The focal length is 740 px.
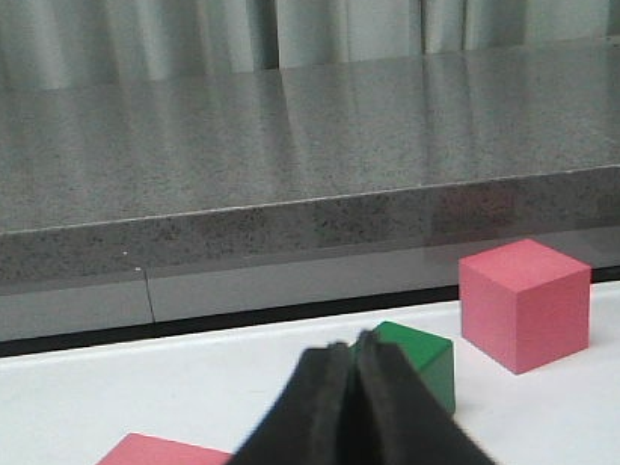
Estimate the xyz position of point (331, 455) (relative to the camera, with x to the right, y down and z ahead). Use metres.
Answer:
(0.002, 0.026, 0.086)

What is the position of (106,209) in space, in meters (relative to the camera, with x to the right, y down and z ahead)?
(-0.150, -0.017, 0.557)

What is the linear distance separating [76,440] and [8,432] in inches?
1.88

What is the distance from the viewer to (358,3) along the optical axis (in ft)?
3.64

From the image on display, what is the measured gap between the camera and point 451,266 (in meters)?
0.56

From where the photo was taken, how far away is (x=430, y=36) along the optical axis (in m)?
1.14

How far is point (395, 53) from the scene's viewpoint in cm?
113.3

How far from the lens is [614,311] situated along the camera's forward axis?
523mm

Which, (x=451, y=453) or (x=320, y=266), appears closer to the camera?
(x=451, y=453)

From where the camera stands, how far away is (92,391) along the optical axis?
0.51 m

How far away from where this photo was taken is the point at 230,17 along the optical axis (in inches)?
44.05

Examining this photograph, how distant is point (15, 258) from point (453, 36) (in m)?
0.80

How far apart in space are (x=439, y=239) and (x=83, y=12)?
787 mm

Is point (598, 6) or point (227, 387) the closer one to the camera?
point (227, 387)

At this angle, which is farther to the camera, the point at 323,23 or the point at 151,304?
the point at 323,23

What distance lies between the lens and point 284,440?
3.45 inches

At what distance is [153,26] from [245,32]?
0.13 meters

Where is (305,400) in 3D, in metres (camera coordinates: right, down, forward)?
(-0.001, 0.023, 0.100)

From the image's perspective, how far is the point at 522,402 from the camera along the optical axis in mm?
441

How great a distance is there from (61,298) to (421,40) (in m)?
0.77

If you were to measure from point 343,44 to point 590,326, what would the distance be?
0.74 metres

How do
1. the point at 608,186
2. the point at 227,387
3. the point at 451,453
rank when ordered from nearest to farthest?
the point at 451,453, the point at 227,387, the point at 608,186

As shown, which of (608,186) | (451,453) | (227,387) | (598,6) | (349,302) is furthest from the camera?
(598,6)
